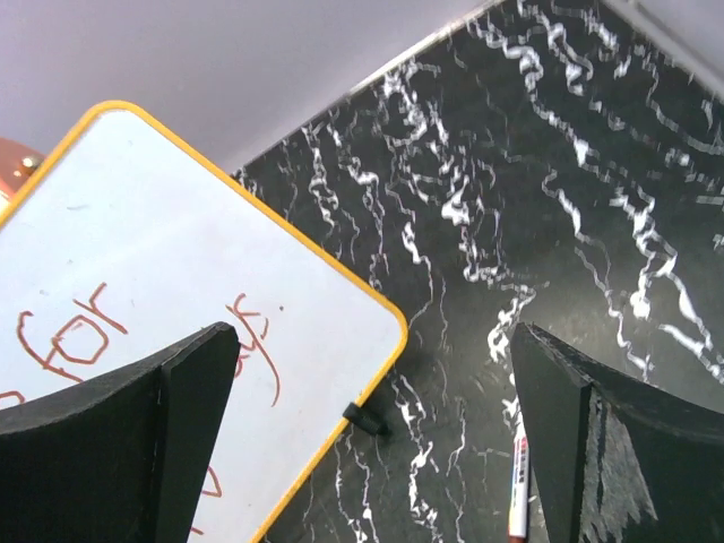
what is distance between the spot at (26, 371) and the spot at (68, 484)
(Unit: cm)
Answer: 33.2 cm
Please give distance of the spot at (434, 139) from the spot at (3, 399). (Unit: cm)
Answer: 44.4 cm
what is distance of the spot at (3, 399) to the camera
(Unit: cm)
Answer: 34.6 cm
